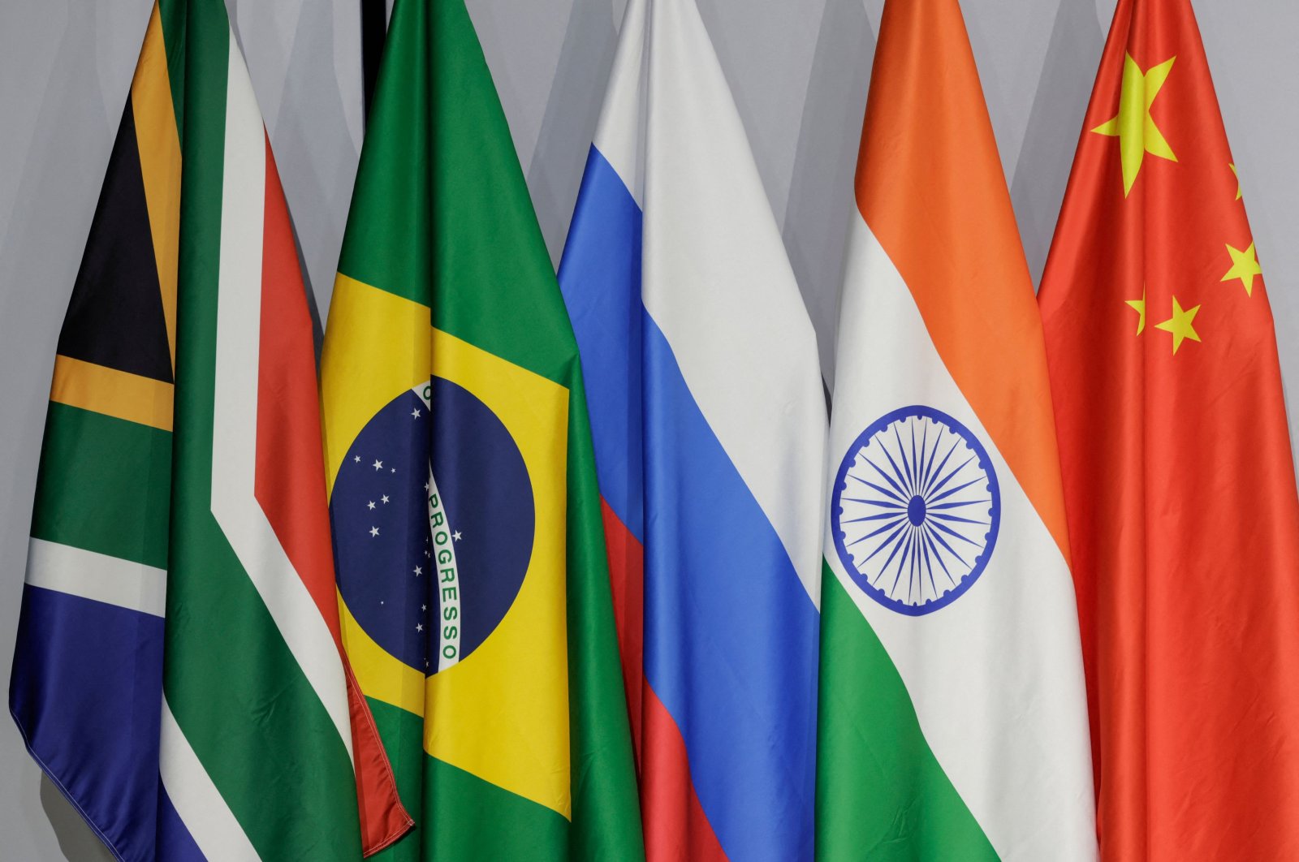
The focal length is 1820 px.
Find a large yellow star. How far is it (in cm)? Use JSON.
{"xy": [1138, 118], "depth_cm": 220.2}
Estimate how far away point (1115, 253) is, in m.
2.21
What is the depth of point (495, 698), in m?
2.18
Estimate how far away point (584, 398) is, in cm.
220.4
